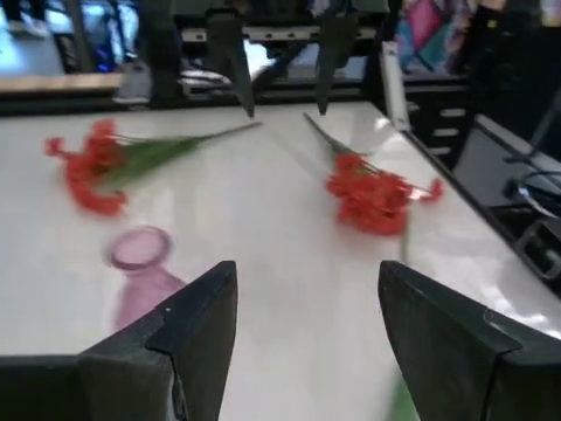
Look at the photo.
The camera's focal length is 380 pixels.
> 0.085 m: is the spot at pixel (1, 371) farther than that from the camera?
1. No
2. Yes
1
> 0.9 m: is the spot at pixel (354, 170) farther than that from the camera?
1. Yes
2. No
2
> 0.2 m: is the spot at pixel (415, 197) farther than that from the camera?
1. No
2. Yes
2
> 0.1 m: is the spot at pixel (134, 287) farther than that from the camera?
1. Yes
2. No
1
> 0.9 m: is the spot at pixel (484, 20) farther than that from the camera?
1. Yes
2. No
1
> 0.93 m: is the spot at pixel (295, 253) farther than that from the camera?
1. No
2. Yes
1
